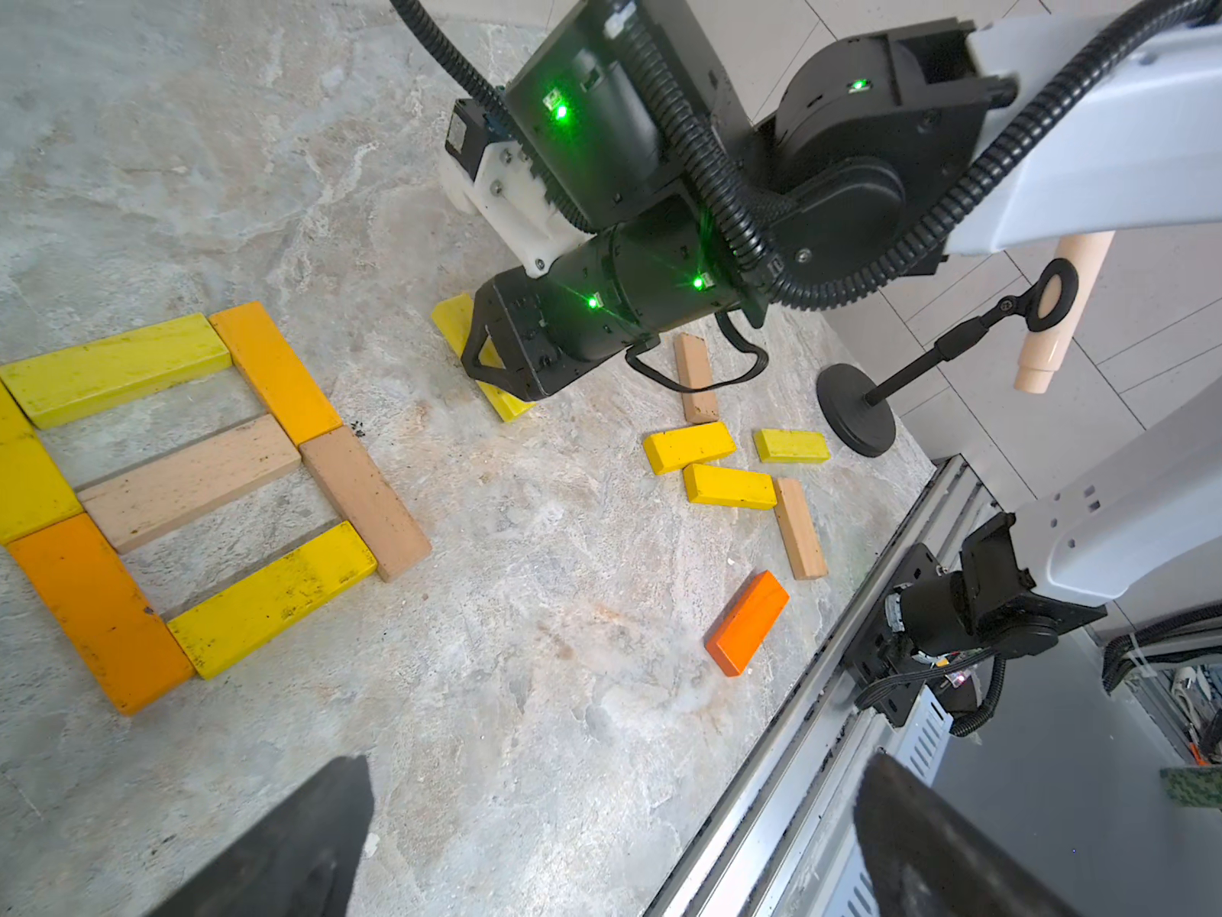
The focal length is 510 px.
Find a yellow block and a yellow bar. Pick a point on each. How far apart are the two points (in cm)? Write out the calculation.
Yellow block: pixel (71, 383), depth ≈ 25.3 cm
Yellow bar: pixel (254, 609), depth ≈ 25.0 cm
Difference in the image plane ≈ 14.0 cm
Depth difference = 25.3 - 25.0 = 0.3 cm
Straight-line distance = √(difference in the image plane² + depth difference²) = √(14.0² + 0.3²) = 14.0 cm
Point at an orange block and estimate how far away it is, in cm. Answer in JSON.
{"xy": [733, 644], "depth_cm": 37.9}
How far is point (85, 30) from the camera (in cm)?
34.4
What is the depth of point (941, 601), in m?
0.435
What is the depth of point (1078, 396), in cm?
60.1
